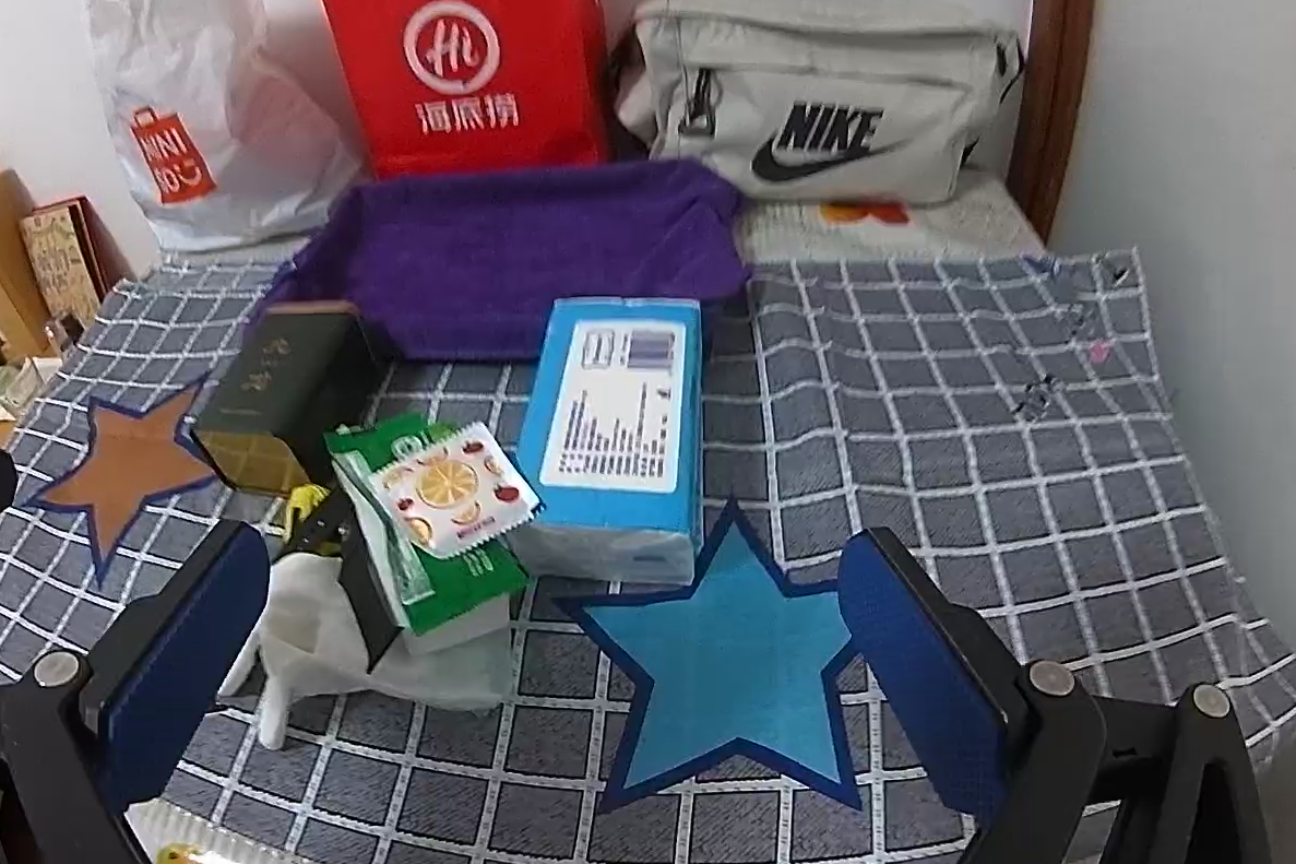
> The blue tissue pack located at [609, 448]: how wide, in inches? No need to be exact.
~4 in
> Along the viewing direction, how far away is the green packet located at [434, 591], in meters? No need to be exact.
~0.27 m
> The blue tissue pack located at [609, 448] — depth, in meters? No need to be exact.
~0.32 m
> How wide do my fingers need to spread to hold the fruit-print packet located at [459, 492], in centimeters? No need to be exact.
~6 cm
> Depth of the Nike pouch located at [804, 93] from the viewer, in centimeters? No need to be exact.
~51 cm
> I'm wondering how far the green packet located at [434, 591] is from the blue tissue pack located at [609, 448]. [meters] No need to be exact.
~0.11 m
